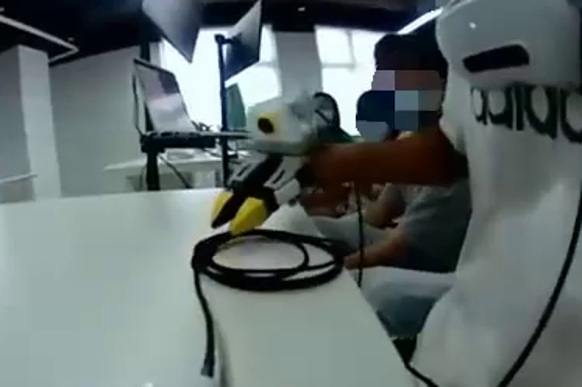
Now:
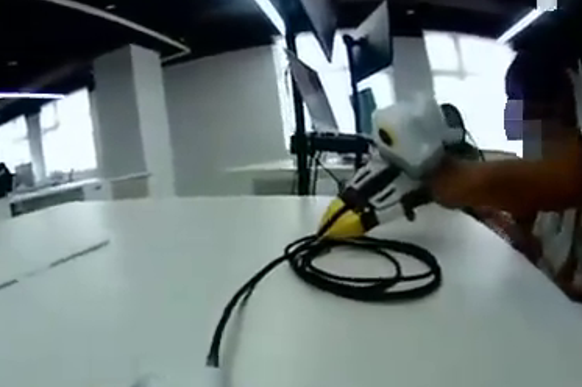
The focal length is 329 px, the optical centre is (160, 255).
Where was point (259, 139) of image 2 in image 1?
hidden
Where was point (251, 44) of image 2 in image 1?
[135, 42]
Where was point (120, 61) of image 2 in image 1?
[9, 62]
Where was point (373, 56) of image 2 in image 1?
[243, 54]
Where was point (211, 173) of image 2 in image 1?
[95, 171]
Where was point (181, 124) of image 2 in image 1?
[66, 123]
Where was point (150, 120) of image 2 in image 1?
[35, 121]
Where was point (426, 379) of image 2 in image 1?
[104, 332]
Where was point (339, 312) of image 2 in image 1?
[76, 288]
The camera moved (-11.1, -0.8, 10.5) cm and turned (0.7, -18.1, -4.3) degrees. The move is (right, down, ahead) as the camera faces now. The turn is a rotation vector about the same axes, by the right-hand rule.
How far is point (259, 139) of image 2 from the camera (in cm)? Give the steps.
Match in image 1: hidden, so can't triangulate
Estimated depth ≈ 452.4 cm
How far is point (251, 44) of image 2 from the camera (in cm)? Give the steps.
Match in image 1: (135, 42)
Lens distortion: too large to triangulate
Estimated depth ≈ 412.6 cm
